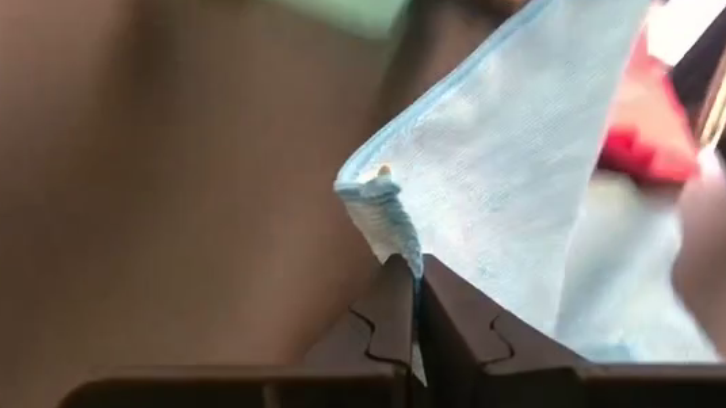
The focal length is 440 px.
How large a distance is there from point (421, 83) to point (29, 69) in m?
0.28

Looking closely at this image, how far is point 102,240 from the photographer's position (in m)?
0.21

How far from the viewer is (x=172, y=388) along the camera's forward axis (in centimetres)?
3.5

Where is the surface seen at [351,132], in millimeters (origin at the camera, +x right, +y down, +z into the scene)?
(-8, -51, 314)

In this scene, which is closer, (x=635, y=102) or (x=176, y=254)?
(x=176, y=254)

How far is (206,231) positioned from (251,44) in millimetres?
194

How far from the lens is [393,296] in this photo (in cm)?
8.0

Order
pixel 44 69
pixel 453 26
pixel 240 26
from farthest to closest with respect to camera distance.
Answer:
1. pixel 453 26
2. pixel 240 26
3. pixel 44 69

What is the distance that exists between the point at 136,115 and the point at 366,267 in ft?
0.56

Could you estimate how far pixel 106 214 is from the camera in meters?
0.22

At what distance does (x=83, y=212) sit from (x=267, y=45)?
8.14 inches

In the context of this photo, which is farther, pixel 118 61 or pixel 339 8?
pixel 339 8

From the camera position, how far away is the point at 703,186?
1.312ft

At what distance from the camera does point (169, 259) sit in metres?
0.21

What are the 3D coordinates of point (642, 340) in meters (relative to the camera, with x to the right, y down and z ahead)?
(0.163, 0.080, 0.250)

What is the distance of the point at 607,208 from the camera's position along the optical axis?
0.33 metres

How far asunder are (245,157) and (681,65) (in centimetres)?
54.0

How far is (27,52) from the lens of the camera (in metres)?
0.28

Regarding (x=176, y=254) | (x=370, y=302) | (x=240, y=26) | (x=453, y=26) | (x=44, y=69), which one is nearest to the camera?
(x=370, y=302)

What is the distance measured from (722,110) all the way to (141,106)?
570 mm

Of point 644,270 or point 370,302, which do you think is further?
point 644,270

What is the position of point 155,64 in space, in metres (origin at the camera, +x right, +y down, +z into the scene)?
(-0.146, -0.098, 0.308)

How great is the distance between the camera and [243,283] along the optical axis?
0.701 ft
